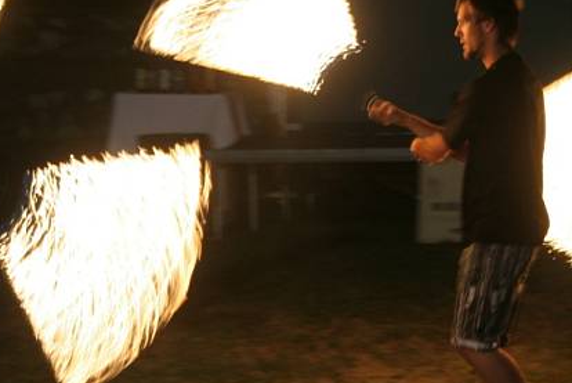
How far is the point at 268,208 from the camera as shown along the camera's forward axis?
11.7 metres

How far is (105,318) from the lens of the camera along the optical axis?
645 centimetres

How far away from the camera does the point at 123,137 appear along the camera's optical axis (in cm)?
1011

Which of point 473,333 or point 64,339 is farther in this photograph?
point 64,339

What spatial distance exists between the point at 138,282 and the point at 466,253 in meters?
2.46

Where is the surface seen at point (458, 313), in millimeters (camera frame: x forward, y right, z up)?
(4922, 604, -426)

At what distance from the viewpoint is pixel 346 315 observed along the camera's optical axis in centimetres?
793

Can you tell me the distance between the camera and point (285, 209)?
445 inches

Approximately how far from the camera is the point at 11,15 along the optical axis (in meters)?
18.2

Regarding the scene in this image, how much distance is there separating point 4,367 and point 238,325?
4.59ft

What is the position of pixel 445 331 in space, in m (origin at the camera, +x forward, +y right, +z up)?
(7.55, 0.86, -0.75)

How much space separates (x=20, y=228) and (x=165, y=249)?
102 cm

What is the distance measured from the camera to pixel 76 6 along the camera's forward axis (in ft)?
61.3

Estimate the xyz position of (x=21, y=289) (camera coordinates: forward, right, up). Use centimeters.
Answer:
(744, -142, -53)

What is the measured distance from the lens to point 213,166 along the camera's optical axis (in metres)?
10.2

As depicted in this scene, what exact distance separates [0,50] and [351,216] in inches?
294

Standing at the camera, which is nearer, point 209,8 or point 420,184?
point 209,8

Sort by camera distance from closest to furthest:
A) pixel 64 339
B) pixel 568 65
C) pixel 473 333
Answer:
1. pixel 473 333
2. pixel 64 339
3. pixel 568 65

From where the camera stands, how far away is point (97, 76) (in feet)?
55.1

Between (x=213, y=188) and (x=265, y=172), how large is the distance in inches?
66.2

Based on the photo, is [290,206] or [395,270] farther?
[290,206]

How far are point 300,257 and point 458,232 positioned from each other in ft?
3.75

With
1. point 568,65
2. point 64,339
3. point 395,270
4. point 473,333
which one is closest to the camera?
point 473,333
